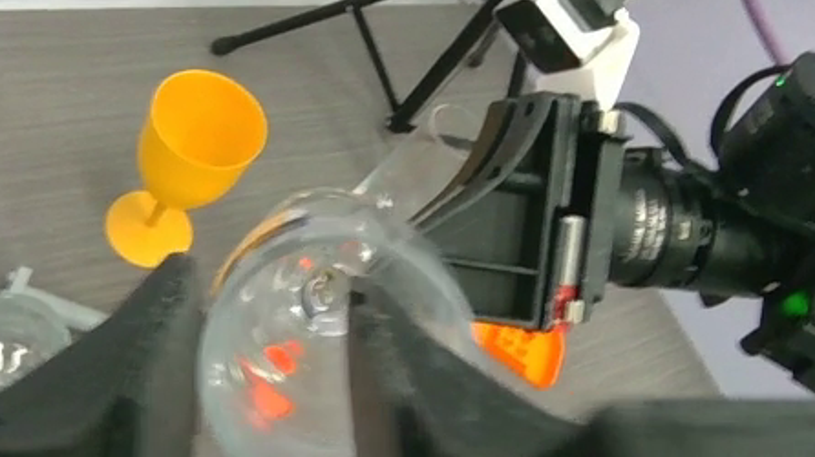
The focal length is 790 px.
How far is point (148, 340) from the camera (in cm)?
10.3
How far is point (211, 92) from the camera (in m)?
0.585
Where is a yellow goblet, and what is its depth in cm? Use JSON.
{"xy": [207, 127], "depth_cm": 60.7}
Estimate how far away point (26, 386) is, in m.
0.087
